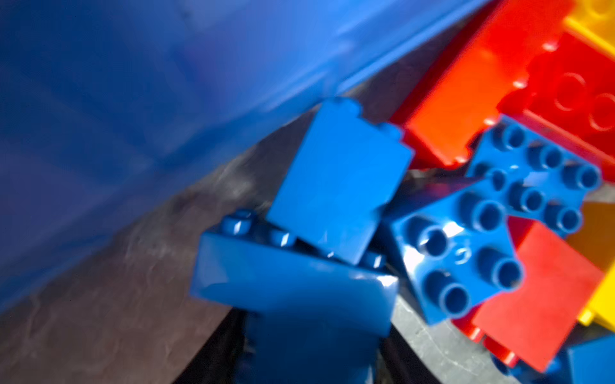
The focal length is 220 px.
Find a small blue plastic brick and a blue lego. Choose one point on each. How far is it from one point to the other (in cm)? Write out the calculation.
Small blue plastic brick: at (541, 178), depth ≈ 8.2 cm
Blue lego: at (349, 167), depth ≈ 6.5 cm
Difference in the image plane ≈ 7.7 cm
Depth difference = 8.2 - 6.5 = 1.7 cm
Total distance = √(difference in the image plane² + depth difference²) = √(7.7² + 1.7²) = 7.9 cm
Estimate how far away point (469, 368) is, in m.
0.106
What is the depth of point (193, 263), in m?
0.095
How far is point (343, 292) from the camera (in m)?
0.067
